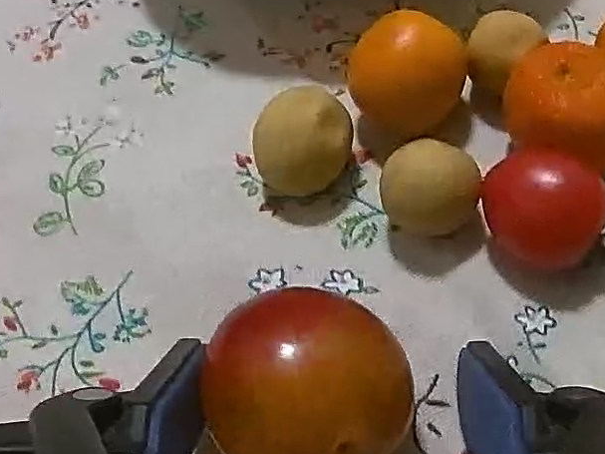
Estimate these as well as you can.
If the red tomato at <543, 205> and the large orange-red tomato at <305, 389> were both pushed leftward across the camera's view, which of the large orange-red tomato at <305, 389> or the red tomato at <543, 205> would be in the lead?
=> the large orange-red tomato
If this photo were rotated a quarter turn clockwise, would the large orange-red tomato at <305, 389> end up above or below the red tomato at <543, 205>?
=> above
